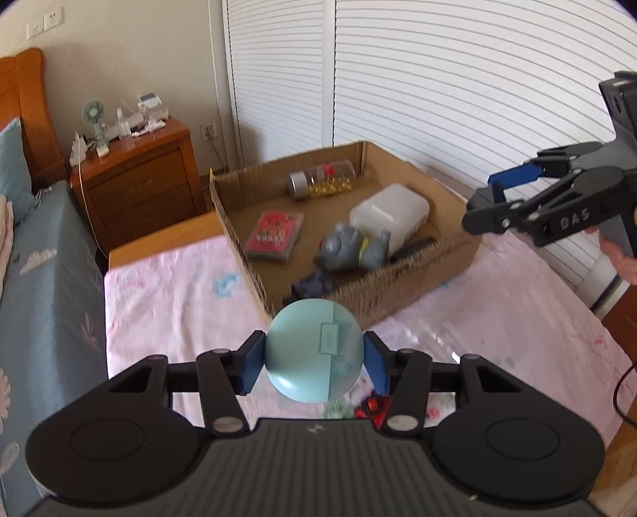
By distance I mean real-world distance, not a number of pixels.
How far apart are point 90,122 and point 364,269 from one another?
1.189m

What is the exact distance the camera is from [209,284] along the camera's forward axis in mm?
332

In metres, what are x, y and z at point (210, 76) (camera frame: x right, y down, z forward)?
(-0.514, -0.934, 1.170)

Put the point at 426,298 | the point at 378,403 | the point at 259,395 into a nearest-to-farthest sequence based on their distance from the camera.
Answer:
1. the point at 378,403
2. the point at 259,395
3. the point at 426,298

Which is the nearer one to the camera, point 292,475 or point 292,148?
point 292,475

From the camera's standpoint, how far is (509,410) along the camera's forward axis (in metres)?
0.056

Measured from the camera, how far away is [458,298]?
311mm

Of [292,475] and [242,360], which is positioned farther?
[242,360]

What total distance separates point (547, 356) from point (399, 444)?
0.318 metres

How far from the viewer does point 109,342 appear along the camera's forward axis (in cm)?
27.1

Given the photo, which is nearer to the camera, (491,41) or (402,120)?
(491,41)

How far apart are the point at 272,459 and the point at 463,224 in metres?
0.198

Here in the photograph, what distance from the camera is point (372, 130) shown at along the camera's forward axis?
2.275ft

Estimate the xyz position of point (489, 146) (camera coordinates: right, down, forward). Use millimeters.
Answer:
(338, -232, 469)

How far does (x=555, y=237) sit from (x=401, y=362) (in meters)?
0.121

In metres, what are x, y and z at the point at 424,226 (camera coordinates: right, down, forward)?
(0.146, -0.054, 0.374)

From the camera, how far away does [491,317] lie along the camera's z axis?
11.43 inches

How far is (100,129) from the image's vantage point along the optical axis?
847 millimetres

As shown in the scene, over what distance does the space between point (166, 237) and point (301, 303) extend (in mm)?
330

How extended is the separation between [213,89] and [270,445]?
1575 mm

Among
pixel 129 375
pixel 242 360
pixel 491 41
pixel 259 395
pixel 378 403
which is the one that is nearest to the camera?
pixel 129 375

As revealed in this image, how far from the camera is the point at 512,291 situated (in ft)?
1.025

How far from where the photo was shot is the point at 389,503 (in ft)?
0.122
